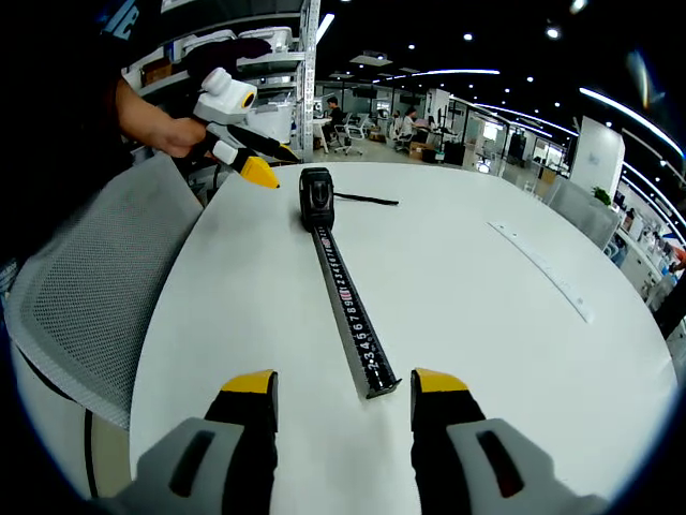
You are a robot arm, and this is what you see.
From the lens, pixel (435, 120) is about 182.3 in away.
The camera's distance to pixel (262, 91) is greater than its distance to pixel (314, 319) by 58.2 in.
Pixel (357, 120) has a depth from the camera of 182.4 in.
